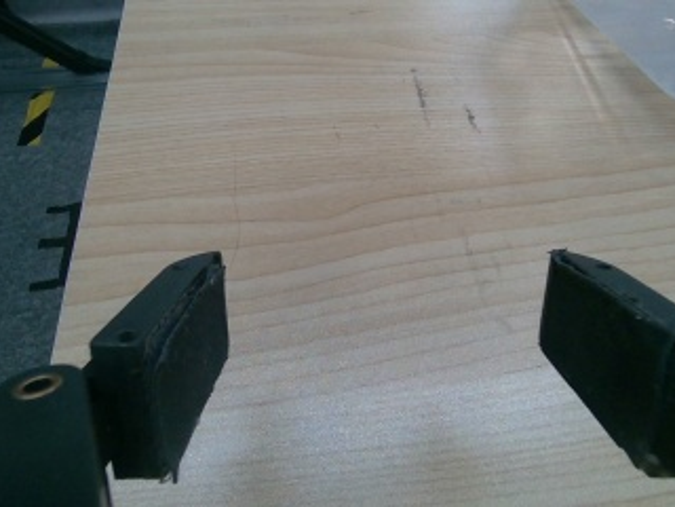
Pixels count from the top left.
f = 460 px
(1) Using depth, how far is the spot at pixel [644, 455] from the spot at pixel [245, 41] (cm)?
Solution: ~24.5 centimeters
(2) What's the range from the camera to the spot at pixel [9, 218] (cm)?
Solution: ~82.2 centimeters
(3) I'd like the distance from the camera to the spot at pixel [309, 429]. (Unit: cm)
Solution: ~14.0 centimeters
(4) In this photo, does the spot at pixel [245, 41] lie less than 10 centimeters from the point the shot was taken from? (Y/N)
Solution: N
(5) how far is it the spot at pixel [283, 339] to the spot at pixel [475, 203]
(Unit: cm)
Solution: ~9.6 centimeters
